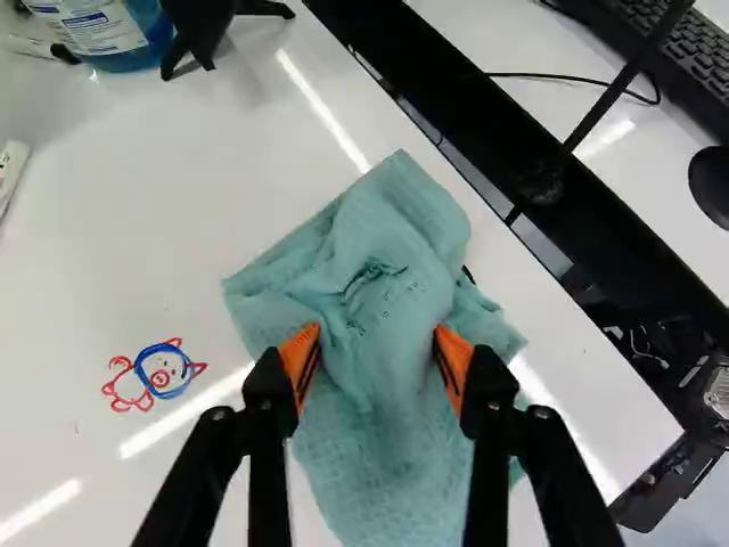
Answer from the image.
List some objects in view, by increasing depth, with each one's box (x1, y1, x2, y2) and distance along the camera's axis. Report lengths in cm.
1. black plastic stand: [519, 0, 695, 205]; 24.5 cm
2. blue liquid bottle: [25, 0, 172, 72]; 24.6 cm

